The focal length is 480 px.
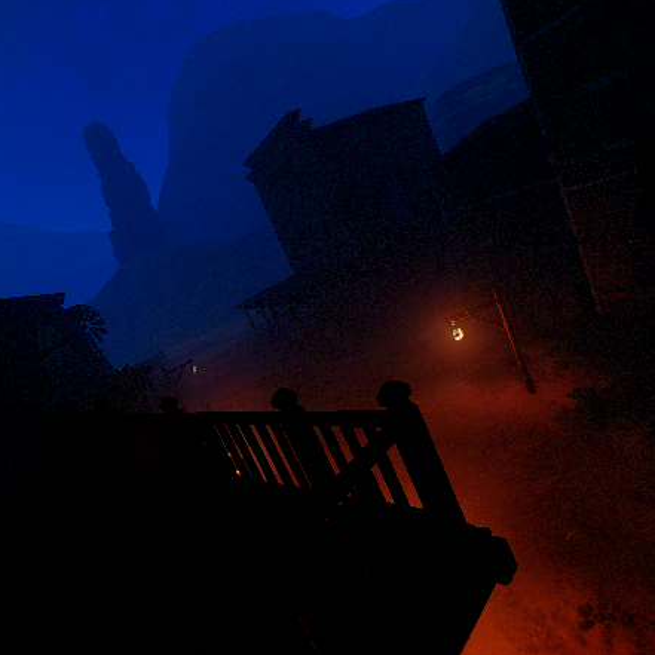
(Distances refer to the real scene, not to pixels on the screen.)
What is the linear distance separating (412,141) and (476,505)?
76.3 ft

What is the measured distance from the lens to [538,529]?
9.17 metres

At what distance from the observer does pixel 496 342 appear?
61.3 ft

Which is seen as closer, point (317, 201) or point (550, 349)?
point (550, 349)

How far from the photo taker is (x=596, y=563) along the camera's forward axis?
7.99 metres

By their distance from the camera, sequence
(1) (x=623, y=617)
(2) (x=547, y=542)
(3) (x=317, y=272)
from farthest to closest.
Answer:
1. (3) (x=317, y=272)
2. (2) (x=547, y=542)
3. (1) (x=623, y=617)

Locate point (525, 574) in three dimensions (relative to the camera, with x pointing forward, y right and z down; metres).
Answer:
(8.36, 3.47, 4.32)

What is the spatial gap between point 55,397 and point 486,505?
15200mm

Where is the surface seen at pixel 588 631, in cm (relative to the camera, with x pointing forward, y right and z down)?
(701, 385, 447)

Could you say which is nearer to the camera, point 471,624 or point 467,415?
point 471,624

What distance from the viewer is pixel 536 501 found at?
988 centimetres

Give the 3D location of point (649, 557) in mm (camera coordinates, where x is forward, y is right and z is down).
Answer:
(7697, 5206, 3711)

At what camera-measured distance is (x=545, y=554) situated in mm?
8562

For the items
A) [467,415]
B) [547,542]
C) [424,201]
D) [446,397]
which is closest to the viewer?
[547,542]

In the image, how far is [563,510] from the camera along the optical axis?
9.35m

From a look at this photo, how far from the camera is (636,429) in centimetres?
1064

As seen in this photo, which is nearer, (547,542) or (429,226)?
(547,542)

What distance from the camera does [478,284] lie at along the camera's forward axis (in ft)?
66.4

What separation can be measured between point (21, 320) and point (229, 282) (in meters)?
50.9

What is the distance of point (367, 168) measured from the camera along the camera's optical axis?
2702 cm

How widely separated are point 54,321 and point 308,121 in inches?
628

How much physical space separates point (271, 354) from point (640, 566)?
27790 mm

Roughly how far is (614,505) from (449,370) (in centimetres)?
928
